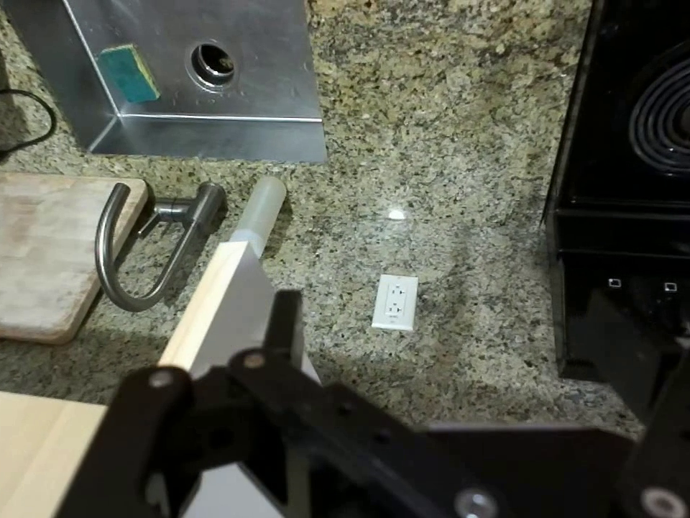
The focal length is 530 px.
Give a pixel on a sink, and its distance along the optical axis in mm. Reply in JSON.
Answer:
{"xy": [267, 137], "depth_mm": 1074}

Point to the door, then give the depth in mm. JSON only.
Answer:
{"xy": [238, 310], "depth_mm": 264}

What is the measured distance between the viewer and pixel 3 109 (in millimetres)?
1075

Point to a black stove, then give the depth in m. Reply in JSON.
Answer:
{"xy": [676, 223], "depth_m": 0.845}

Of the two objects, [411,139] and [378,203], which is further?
[378,203]

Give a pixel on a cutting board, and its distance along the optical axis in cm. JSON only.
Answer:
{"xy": [16, 252], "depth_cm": 106.0}

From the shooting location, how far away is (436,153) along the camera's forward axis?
0.922m

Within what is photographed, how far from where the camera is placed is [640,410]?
13.3 cm

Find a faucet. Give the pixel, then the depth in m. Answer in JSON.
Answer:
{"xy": [205, 207], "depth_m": 1.036}

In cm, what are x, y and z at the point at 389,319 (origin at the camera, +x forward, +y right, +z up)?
(90.0, 7.7, -10.4)

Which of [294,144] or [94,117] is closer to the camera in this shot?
[294,144]

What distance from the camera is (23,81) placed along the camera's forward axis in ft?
3.341

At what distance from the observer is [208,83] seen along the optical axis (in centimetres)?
110.0

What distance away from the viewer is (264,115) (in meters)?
1.122

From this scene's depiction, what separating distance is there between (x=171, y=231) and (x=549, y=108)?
30.23 inches

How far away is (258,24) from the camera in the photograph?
0.992 meters

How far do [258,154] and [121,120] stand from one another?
0.381 metres

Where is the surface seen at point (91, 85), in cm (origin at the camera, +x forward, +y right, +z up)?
(113.0, -54.0, 36.9)

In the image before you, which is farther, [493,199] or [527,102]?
[493,199]

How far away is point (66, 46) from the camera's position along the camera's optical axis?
3.452 feet

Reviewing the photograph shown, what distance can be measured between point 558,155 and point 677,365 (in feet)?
2.660

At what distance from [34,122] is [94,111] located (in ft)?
0.389
